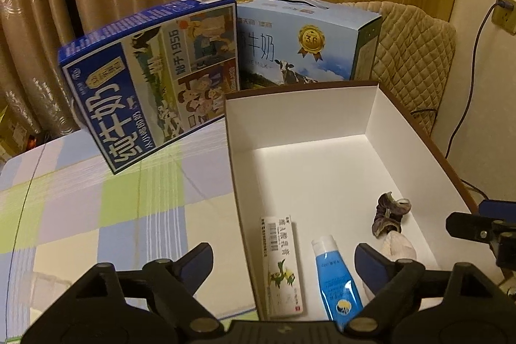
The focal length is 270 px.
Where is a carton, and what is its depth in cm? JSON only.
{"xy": [282, 263], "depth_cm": 30.0}
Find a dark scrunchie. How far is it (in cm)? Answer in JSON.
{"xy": [391, 214], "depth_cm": 33.4}
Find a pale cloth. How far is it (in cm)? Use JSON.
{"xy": [398, 245], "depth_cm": 28.8}
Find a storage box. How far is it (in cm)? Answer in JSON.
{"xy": [302, 111], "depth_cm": 40.8}
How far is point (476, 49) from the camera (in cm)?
54.9
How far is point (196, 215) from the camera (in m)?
0.37
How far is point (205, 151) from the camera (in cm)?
44.8
